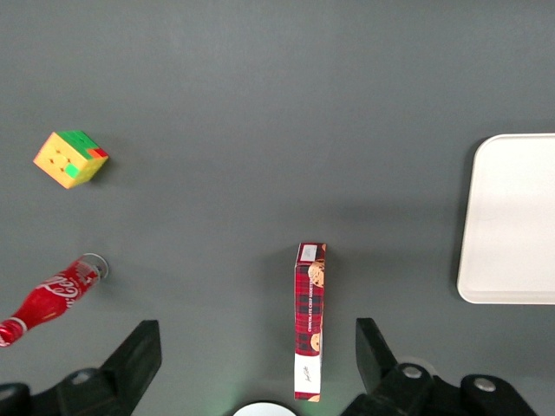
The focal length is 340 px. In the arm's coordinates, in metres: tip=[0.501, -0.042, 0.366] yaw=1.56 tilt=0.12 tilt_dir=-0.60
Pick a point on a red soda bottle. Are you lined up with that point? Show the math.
Red soda bottle: pixel (48, 299)
Spot straight below the gripper: (286, 184)
Gap right in the picture ≈ -0.312 m
Gap up in the picture ≈ -0.130 m
Picture right, in the arm's axes = (cos(yaw), sin(yaw)) = (cos(1.56), sin(1.56)) = (0.011, 1.000)
Picture up, in the arm's axes = (-sin(yaw), cos(yaw)) = (-1.000, 0.011)
Move = gap right * picture right + gap up * picture up = -0.312 * (0.011, 1.000) + (-0.130) * (-1.000, 0.011) = (0.127, -0.313) m
Goal = tip + move = (0.501, -0.042) + (0.127, -0.313) = (0.628, -0.355) m
Distance to move = sqrt(0.127^2 + (-0.313)^2) = 0.338 m
Lined up (within 0.02 m)? 0.338 >= 0.02, so no
